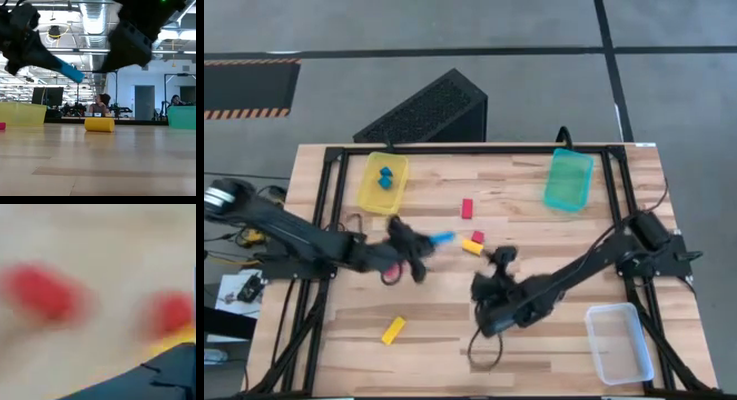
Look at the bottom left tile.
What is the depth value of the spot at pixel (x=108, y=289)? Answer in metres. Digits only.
0.321
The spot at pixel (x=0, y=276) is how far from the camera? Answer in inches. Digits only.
13.1
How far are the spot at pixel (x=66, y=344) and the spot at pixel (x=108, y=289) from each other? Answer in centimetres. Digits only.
6.4
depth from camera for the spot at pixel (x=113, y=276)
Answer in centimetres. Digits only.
33.2
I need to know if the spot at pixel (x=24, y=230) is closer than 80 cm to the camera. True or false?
true
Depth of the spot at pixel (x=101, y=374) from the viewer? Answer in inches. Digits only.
10.4
